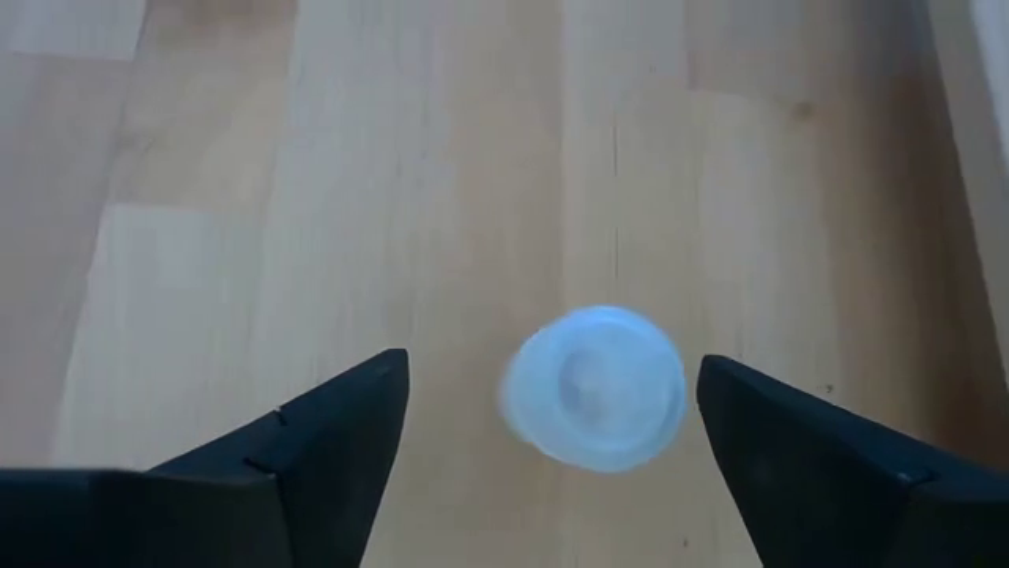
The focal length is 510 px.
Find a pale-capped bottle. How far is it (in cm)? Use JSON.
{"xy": [595, 388], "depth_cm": 9.6}
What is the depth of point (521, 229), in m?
0.166
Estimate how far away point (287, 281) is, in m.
0.154
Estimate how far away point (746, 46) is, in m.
0.191
